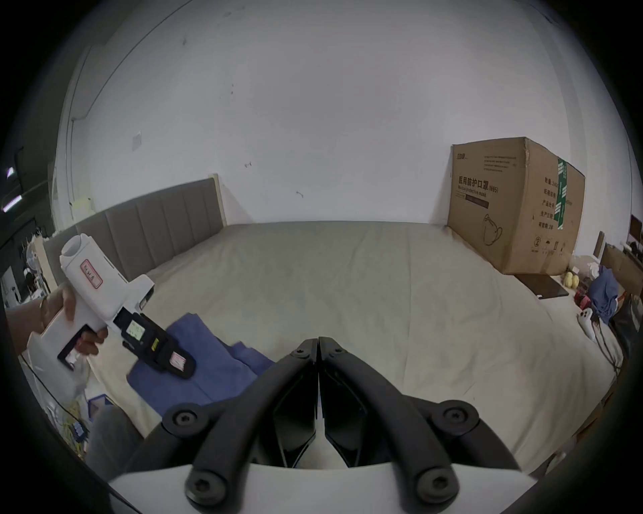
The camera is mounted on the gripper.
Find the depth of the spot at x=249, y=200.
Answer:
46.7 inches
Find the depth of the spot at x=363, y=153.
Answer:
37.2 inches
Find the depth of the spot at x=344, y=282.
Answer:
20.8 inches
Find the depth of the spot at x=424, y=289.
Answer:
18.4 inches
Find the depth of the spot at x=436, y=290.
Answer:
17.9 inches
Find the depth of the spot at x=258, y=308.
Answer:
17.6 inches
